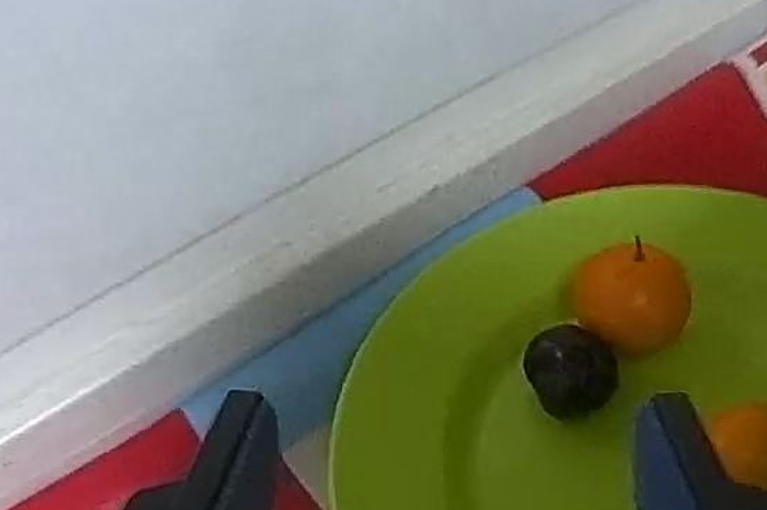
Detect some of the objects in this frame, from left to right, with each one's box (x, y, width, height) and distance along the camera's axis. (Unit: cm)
black ball: [522, 324, 98, 96]; 26.5 cm
orange fruit: [569, 238, 122, 119]; 27.6 cm

